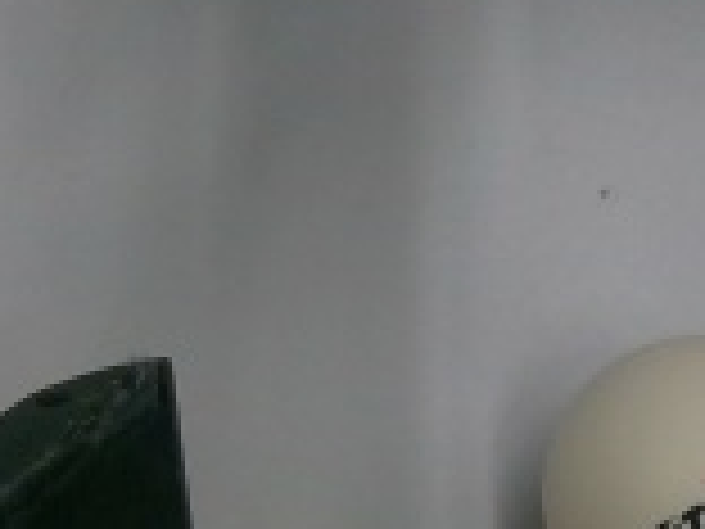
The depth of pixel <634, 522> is 0.103 meters.
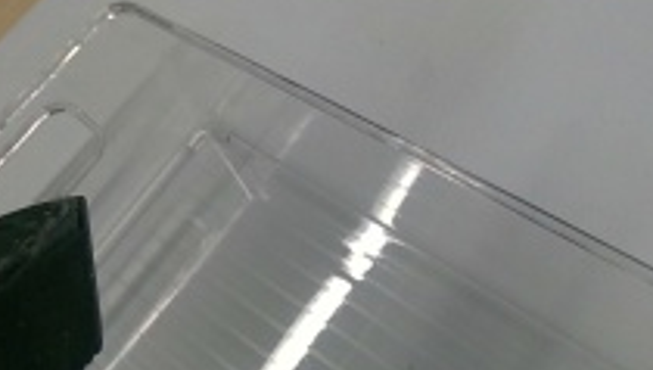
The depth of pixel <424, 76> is 0.264 meters.
